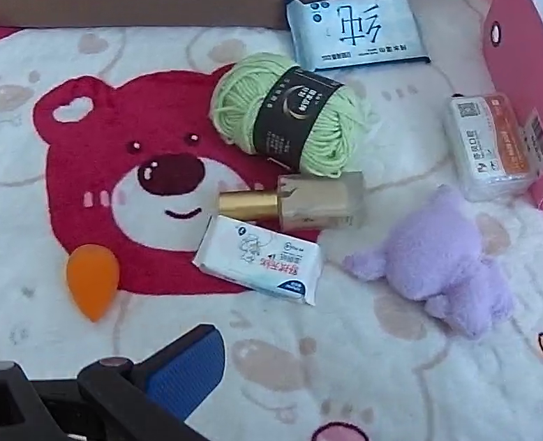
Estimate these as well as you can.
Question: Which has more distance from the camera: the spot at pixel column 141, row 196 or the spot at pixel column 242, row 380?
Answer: spot at pixel column 141, row 196

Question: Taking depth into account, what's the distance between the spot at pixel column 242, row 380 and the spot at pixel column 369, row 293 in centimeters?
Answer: 11.1

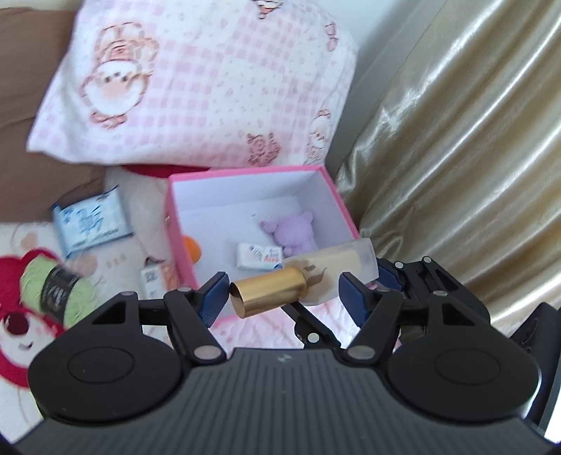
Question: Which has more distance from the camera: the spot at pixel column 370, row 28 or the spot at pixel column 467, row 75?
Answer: spot at pixel column 370, row 28

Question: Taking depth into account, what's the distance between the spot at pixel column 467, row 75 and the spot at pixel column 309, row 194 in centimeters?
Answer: 58.8

